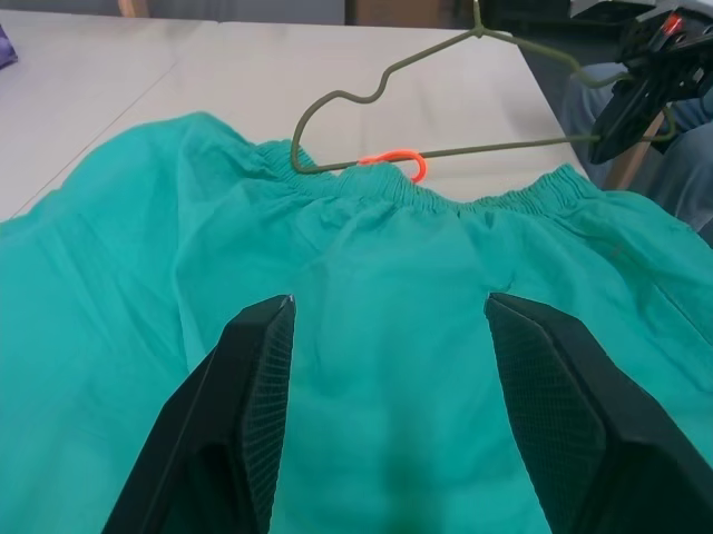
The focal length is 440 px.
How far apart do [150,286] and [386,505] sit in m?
0.142

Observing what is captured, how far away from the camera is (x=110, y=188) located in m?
0.227

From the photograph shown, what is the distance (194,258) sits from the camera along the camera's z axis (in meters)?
0.201

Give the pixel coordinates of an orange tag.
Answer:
[412, 155]

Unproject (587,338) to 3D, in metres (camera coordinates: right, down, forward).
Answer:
(0.039, 0.012, 0.074)

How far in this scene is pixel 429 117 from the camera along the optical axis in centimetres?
38.9

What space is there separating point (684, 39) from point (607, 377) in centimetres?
30.8

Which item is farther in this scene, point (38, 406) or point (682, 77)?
point (682, 77)

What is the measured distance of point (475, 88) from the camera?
17.15 inches

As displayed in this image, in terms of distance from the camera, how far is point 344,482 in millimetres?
146

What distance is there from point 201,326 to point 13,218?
131mm

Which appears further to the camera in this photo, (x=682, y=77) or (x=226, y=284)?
(x=682, y=77)

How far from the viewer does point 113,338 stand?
0.618 ft

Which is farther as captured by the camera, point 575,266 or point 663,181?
point 663,181

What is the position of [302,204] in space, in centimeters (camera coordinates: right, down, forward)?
(-3.0, -3.6, 24.6)

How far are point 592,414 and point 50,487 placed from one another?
0.569ft

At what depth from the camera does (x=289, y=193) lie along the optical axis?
0.251 meters

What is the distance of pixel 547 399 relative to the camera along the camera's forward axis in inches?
2.89
